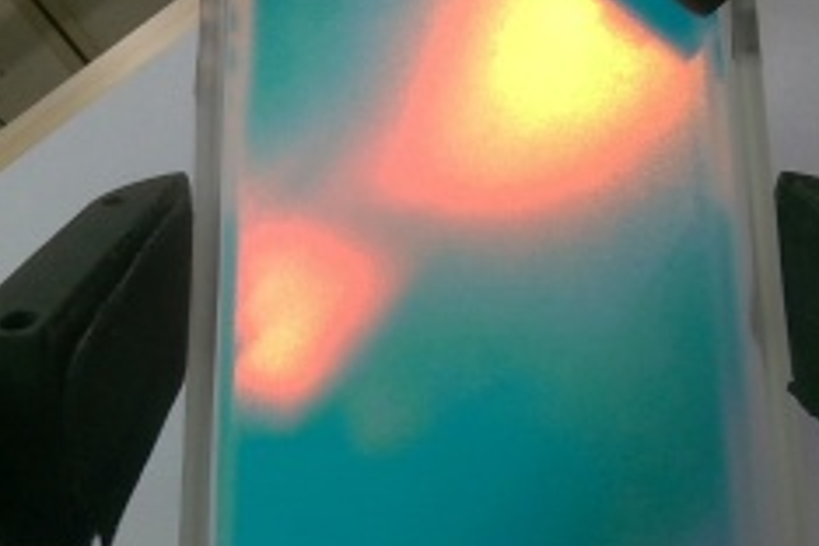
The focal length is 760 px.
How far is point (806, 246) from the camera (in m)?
0.084
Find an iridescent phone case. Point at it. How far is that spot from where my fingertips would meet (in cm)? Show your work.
Where the fingertips would meet: at (471, 222), depth ≈ 11.4 cm
Iridescent phone case: at (474, 404), depth ≈ 8.4 cm
Forward = object depth - fingertip depth = 8.4 - 11.4 = -3.0 cm
Right of the fingertips ≈ -0.2 cm
Down from the fingertips ≈ 1.8 cm
Straight-line distance = sqrt(forward^2 + right^2 + down^2) = sqrt((-3.0)^2 + (-0.2)^2 + 1.8^2) = 3.5 cm
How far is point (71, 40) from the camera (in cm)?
139.9
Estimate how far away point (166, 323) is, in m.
0.085
